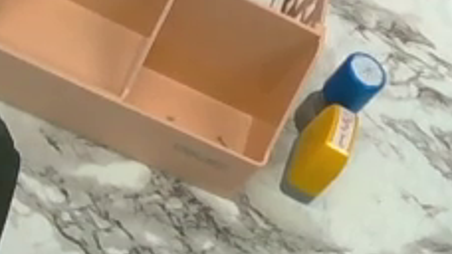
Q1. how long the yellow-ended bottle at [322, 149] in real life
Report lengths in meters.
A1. 0.061 m

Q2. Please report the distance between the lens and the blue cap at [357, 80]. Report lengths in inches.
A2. 17.8 in

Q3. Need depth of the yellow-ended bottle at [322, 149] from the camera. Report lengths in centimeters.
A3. 43.1 cm

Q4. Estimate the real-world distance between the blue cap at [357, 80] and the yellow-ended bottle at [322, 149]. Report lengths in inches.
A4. 1.9 in

